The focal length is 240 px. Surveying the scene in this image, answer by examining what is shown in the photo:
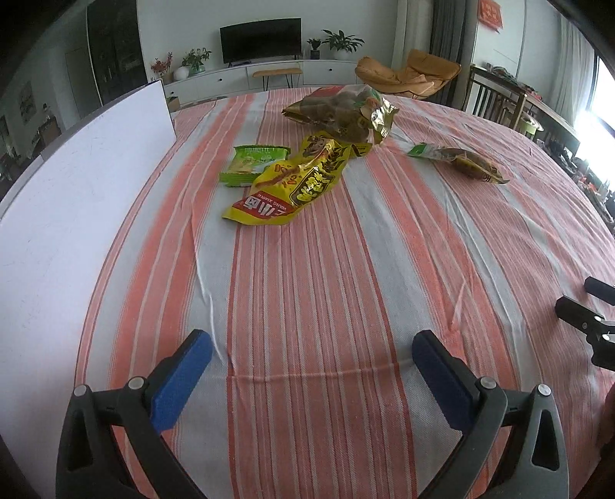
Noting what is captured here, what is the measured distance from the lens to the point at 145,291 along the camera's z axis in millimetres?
128

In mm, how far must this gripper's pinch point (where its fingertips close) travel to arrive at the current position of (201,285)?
69

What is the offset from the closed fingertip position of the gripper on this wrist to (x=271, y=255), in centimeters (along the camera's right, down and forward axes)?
(-2.4, -4.0, 1.5)

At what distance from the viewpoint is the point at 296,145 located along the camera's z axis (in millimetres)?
233

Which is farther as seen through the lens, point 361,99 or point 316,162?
point 361,99

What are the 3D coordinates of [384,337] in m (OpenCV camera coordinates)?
(0.038, 0.038, 0.114)

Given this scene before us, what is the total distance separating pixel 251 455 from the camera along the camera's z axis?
0.079 m

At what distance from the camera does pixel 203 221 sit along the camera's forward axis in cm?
16.4

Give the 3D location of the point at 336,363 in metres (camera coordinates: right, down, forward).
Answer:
(0.012, 0.048, 0.107)

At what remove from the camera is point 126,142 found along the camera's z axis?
156mm

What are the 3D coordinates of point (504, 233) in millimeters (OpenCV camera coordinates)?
(175, -27, 161)

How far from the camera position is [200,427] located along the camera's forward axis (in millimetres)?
84

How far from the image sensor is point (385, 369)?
10.4 centimetres

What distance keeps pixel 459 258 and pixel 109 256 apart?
27.4 centimetres

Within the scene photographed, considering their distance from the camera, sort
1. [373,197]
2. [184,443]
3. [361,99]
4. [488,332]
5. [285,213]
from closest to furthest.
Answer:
[184,443]
[488,332]
[285,213]
[373,197]
[361,99]

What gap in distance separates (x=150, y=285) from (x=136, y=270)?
0.073 ft

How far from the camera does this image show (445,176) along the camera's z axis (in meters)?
0.207

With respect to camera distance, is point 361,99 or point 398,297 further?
point 361,99

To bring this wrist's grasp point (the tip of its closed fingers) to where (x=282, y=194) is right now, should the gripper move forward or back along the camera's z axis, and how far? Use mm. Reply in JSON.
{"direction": "forward", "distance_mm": 29}

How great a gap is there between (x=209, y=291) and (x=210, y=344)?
3.4cm

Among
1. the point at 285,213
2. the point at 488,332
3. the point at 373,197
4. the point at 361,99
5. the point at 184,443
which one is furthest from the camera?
the point at 361,99

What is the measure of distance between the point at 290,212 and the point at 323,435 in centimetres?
13.4

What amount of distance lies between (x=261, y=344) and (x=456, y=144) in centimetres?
34.7

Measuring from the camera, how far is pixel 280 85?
1.989 meters

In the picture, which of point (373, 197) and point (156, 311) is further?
point (373, 197)

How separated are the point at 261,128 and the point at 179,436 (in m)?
0.322

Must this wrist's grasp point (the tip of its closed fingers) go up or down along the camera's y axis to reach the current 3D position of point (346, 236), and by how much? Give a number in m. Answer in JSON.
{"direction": "up", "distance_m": 0.053}
